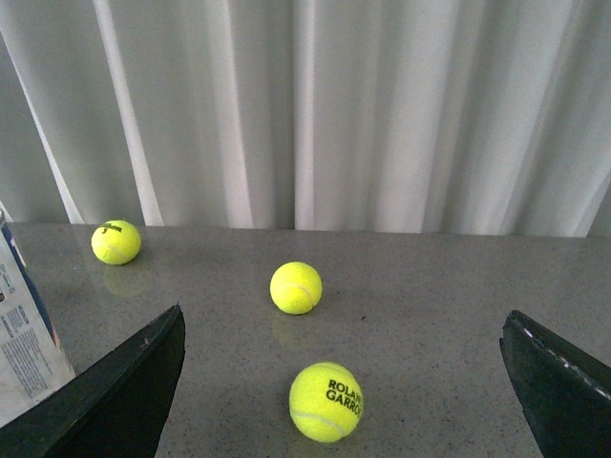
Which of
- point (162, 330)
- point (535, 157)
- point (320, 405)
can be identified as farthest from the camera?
point (535, 157)

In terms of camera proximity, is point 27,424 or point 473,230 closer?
point 27,424

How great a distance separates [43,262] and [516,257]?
776mm

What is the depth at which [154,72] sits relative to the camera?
56.4cm

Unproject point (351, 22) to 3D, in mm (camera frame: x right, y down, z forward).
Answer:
(64, -295, 526)

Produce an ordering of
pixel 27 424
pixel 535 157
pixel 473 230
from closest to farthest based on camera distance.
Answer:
pixel 27 424, pixel 535 157, pixel 473 230

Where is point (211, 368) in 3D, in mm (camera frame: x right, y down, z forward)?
(-105, 150, 421)

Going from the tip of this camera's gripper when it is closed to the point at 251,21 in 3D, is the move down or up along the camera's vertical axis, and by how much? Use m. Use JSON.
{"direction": "up", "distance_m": 0.315}

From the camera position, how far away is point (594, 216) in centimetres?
68.2

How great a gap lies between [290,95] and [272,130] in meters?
0.06

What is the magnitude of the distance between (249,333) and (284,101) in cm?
36.1

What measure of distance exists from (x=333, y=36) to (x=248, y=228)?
0.35m

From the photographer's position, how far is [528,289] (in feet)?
1.84

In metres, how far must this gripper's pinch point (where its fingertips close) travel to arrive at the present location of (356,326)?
0.40

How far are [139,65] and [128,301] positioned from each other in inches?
13.41

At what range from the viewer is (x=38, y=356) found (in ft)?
0.99

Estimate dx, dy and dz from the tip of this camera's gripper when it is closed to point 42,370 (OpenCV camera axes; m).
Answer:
(-0.224, 0.090, 0.209)

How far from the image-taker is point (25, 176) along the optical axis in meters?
0.68

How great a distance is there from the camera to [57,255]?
620 millimetres

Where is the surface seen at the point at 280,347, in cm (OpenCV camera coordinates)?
(-3.1, 13.6, 45.1)

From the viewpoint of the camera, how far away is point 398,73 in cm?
56.5

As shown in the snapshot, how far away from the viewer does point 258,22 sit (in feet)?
1.73

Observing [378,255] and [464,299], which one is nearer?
[464,299]

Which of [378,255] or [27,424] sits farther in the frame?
[378,255]

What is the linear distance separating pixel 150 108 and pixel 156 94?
2.2 cm

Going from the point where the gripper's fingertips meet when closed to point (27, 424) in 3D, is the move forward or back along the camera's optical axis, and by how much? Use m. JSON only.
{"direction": "back", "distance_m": 0.040}

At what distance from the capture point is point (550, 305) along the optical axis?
1.733 feet
